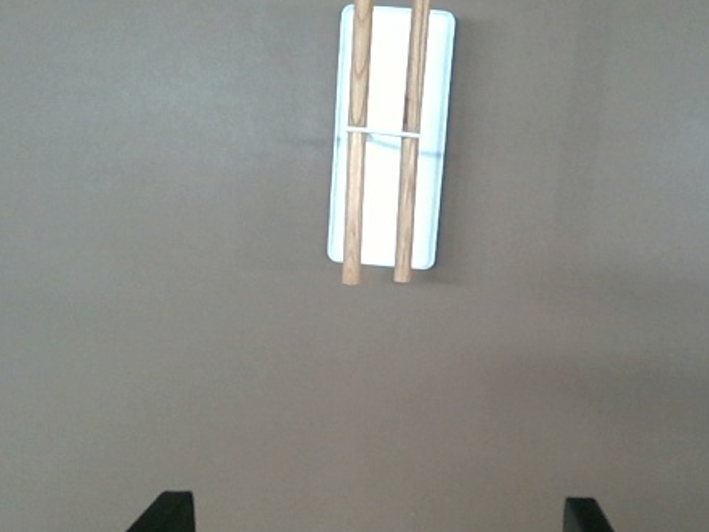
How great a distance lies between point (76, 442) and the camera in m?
0.699

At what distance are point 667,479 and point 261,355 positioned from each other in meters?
0.443

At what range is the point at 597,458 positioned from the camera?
618mm

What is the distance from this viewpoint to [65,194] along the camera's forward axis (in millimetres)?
666

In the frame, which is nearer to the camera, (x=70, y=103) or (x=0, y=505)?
(x=70, y=103)

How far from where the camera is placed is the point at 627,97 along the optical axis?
0.574 meters

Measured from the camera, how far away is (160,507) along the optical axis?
0.143 m

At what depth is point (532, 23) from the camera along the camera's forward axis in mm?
580

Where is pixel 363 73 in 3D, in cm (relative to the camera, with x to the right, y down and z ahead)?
(0.8, -14.6, 48.4)

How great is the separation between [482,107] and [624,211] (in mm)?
171

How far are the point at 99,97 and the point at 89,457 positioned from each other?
0.378 meters

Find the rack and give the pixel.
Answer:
(390, 128)

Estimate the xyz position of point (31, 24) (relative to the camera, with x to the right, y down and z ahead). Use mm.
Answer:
(-311, -233, 649)

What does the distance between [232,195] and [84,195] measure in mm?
153

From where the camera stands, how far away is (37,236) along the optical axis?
676 millimetres

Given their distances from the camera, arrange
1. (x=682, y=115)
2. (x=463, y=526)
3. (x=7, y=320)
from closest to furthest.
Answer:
(x=682, y=115) → (x=463, y=526) → (x=7, y=320)

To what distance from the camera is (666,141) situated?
0.573 m

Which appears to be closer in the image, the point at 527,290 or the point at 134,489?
the point at 527,290
